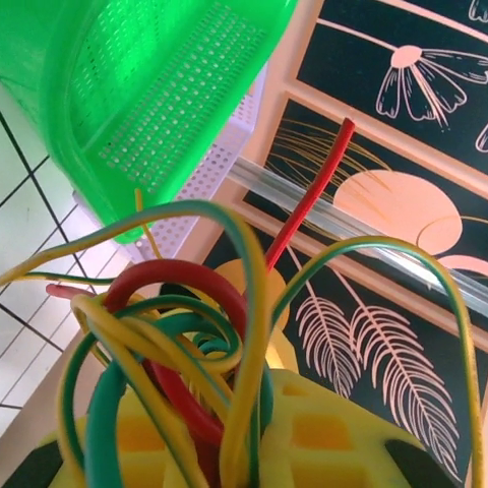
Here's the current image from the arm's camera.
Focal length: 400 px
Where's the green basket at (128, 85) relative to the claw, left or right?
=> left
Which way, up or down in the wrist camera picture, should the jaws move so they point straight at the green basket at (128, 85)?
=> up
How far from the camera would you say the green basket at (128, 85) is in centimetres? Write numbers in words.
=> forty-one centimetres
